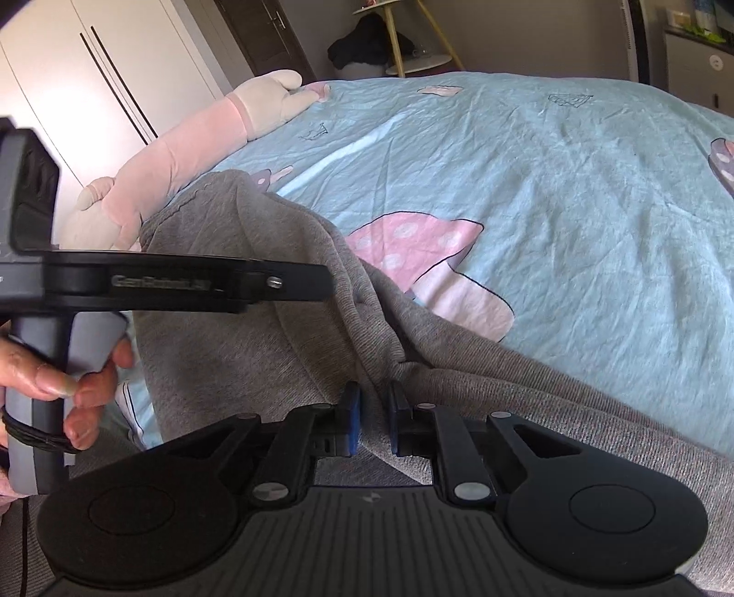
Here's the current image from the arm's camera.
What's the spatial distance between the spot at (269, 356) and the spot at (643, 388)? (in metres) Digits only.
0.205
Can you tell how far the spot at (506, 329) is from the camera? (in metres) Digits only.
0.178
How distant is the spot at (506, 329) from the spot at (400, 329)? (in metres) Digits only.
0.063
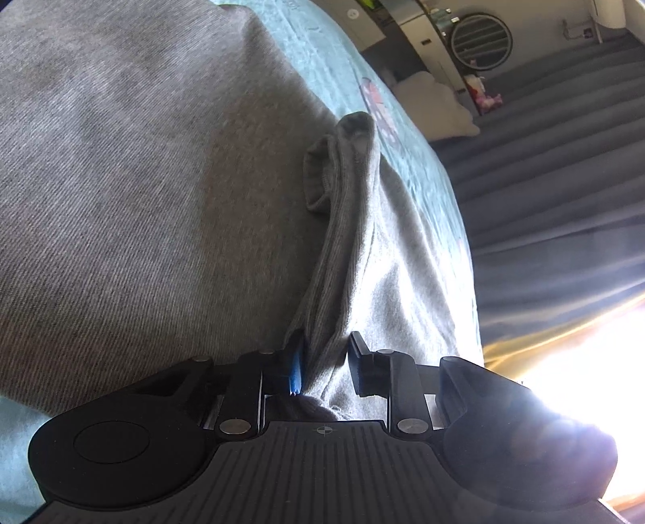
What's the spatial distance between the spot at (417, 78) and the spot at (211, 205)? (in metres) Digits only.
1.452
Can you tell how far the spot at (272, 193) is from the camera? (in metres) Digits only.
0.187
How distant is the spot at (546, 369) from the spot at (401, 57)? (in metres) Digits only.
1.650
